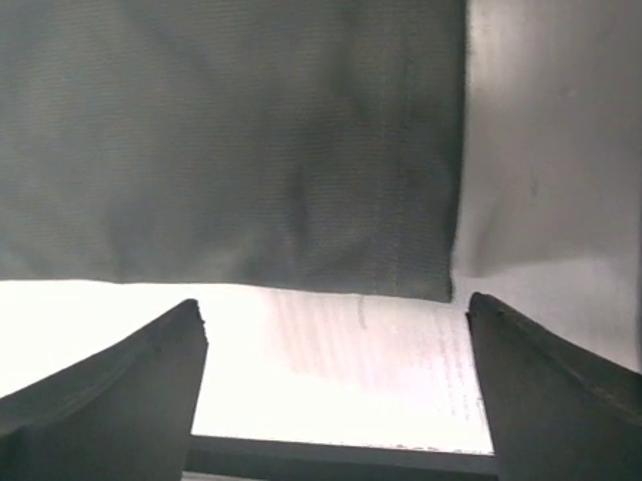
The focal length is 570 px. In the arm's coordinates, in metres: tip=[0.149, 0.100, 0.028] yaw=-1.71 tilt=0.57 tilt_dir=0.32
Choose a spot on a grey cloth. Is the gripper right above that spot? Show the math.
Grey cloth: at (184, 83)
Going straight down, the gripper lands at: (352, 281)
Offset right in the picture ≈ -0.048 m
Offset up in the picture ≈ 0.054 m
Picture right, in the arm's axes = (cos(yaw), sin(yaw)) = (cos(-1.71), sin(-1.71)) = (-0.139, -0.990)
Picture up, in the arm's axes = (-sin(yaw), cos(yaw)) = (0.990, -0.139)
Move = offset right · picture right + offset up · picture up = -0.048 · (-0.139, -0.990) + 0.054 · (0.990, -0.139) = (0.060, 0.040) m
New position = tip + move = (0.149, 0.100) + (0.060, 0.040) = (0.209, 0.140) m
Length of the move = √(0.060² + 0.040²) = 0.072 m
Lined up (within 0.02 m)? 0.072 ≥ 0.02, so no
